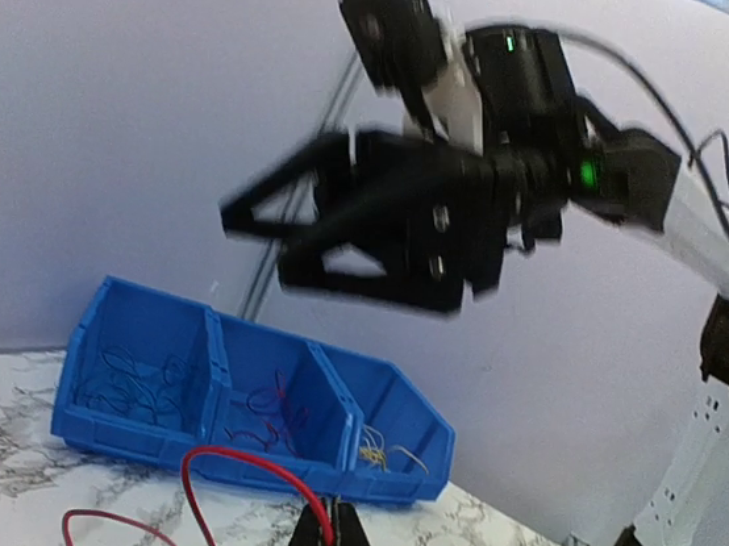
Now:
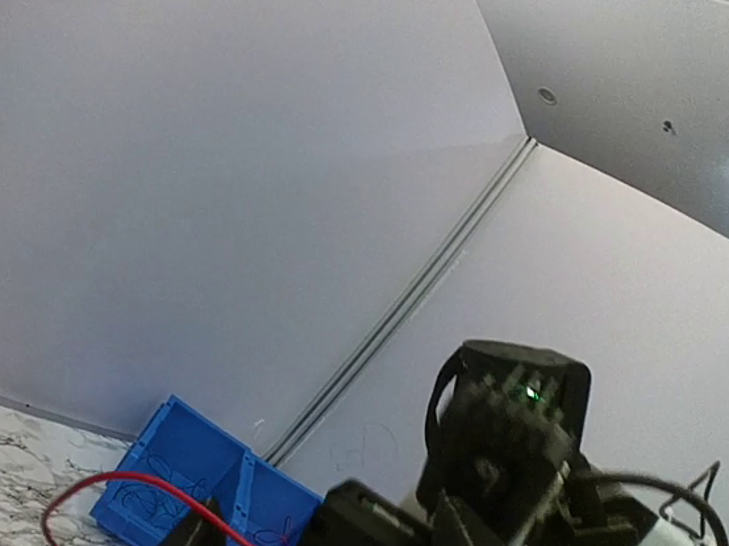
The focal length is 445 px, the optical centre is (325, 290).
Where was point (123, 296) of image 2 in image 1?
[17, 177]
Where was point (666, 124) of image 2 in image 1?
out of view
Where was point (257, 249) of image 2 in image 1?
[152, 82]
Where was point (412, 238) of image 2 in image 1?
[318, 44]
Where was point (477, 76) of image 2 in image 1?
out of view
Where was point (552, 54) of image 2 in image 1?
out of view
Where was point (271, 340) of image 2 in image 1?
[198, 185]
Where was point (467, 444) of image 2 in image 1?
on the gripper
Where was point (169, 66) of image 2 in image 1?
out of view
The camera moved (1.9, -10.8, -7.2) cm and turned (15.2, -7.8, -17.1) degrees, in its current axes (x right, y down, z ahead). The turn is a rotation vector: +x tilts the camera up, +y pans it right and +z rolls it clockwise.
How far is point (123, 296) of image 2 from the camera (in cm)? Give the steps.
In image 1: (17, 177)
Lens distortion: too large to triangulate
Depth by eye ≈ 55.3 cm
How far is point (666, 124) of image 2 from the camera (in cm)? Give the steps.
In image 1: out of view, so can't triangulate
Depth by eye ≈ 157.5 cm
